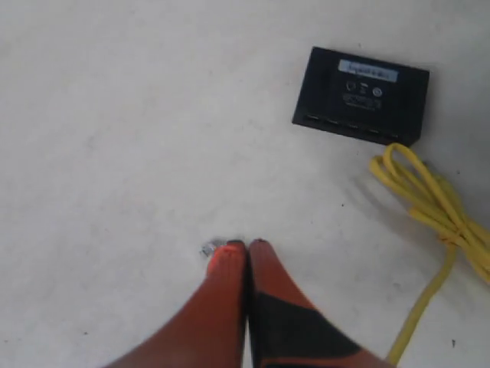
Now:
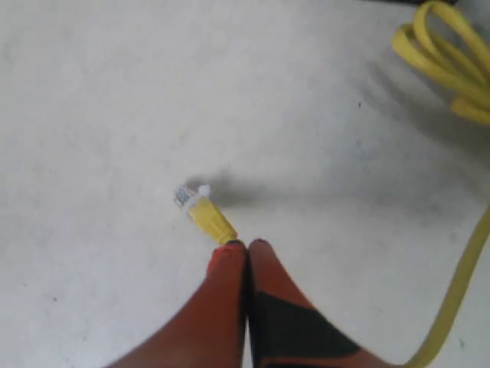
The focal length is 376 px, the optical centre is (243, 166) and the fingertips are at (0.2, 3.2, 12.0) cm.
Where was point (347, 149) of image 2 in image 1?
[332, 236]
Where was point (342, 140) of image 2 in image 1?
[329, 229]
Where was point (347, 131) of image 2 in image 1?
[333, 223]
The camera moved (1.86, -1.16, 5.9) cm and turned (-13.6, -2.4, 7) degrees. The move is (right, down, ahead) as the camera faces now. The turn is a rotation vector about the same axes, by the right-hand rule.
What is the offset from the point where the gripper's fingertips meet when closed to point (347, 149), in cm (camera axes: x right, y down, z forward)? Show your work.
Match in image 1: (332, 236)
Lens distortion: small, but the point shifts too little to triangulate reliably
Depth by eye: about 18.1 cm
Right of the camera = (x - centre x) * depth / focal length = (347 - 243) * 18.1 / 376 = 5.0 cm
Down from the camera = (y - centre y) * depth / focal length = (149 - 166) * 18.1 / 376 = -0.8 cm
From the fingertips = (right, down, depth) - fingertips = (5.0, -0.8, 18.1) - (0.2, 3.2, 12.0) = (4.8, -4.0, 6.1) cm
Between the fingers? no
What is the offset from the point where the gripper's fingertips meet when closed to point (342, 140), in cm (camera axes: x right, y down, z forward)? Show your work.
Match in image 1: (329, 229)
Lens distortion: small, but the point shifts too little to triangulate reliably
Depth by eye: about 18.1 cm
Right of the camera = (x - centre x) * depth / focal length = (342 - 243) * 18.1 / 376 = 4.8 cm
Down from the camera = (y - centre y) * depth / focal length = (140 - 166) * 18.1 / 376 = -1.3 cm
From the fingertips = (right, down, depth) - fingertips = (4.8, -1.3, 18.1) - (0.2, 3.2, 12.0) = (4.6, -4.5, 6.1) cm
Between the fingers? no
